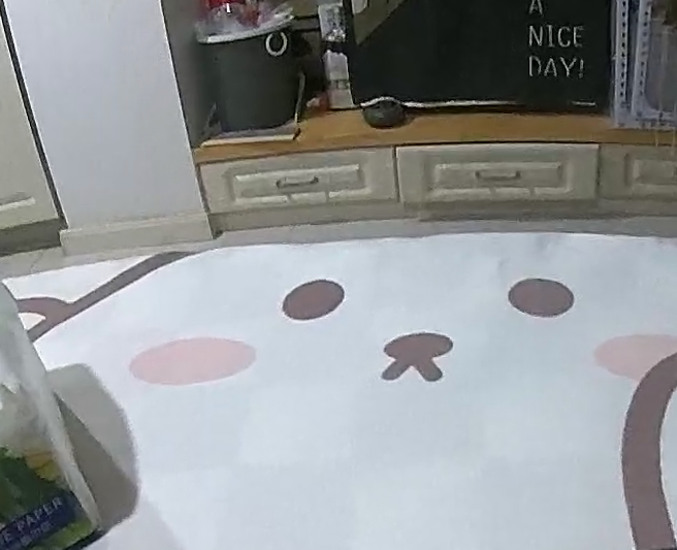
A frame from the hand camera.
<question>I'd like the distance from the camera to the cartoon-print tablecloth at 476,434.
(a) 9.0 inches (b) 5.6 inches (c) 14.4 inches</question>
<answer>(a)</answer>
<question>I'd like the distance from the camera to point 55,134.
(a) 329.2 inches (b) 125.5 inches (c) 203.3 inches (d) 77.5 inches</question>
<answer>(d)</answer>
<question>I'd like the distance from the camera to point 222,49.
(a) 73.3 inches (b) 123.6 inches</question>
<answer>(a)</answer>
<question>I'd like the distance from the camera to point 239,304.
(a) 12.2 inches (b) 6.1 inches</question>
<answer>(a)</answer>
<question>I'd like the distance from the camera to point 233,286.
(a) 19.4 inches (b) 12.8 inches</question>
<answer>(b)</answer>
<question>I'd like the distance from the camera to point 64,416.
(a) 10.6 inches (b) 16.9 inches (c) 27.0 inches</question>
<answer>(a)</answer>
